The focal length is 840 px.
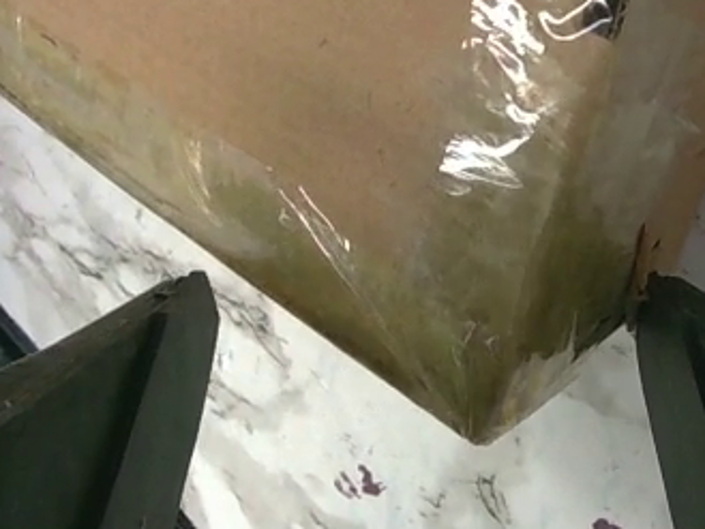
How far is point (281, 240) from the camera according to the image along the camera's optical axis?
0.140 meters

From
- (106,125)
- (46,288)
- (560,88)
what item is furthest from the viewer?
(46,288)

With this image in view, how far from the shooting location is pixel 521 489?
0.688 ft

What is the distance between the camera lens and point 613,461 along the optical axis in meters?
0.187

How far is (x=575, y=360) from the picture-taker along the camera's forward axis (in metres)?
0.134

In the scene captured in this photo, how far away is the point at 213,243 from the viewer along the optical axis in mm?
155

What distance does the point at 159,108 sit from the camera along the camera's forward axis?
153mm

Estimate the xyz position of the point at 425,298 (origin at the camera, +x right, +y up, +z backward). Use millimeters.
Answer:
(11, -5, -120)

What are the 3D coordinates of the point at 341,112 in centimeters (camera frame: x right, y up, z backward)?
(-0.1, 2.2, -12.0)

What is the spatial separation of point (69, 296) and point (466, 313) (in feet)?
0.891

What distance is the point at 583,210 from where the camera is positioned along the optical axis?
10.5cm

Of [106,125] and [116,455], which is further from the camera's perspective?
[106,125]

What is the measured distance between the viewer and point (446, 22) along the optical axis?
10.3 centimetres

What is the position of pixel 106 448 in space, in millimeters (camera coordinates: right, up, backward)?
(-32, -24, -117)

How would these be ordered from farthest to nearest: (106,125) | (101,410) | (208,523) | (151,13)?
(208,523), (106,125), (151,13), (101,410)

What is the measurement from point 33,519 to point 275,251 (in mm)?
57

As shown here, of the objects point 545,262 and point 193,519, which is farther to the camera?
point 193,519

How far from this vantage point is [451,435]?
0.221 metres

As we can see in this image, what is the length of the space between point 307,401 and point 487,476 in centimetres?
6.7

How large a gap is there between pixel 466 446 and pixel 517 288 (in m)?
0.119

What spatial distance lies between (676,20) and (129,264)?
247 millimetres

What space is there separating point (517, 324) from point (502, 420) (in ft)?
0.062

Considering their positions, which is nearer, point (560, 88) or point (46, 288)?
point (560, 88)
